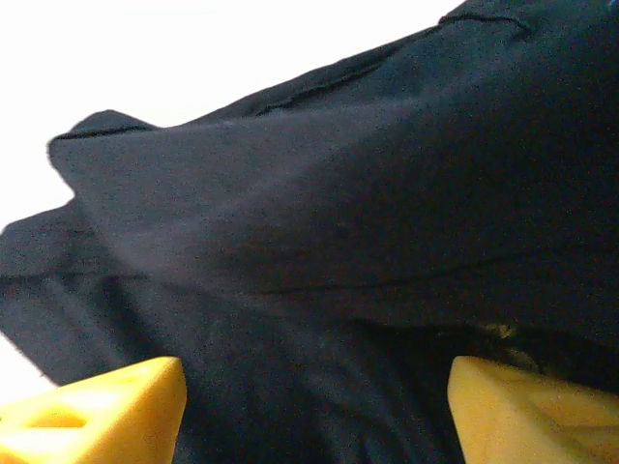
depth from camera for pixel x=157, y=51
A rough figure will do. -> approximately 270 mm
Is pixel x=93, y=419 located more distant from the camera compared to pixel x=92, y=322? True or false? -> false
whether pixel x=484, y=444 is farther from the viewer than pixel x=376, y=83
True or false? -> false
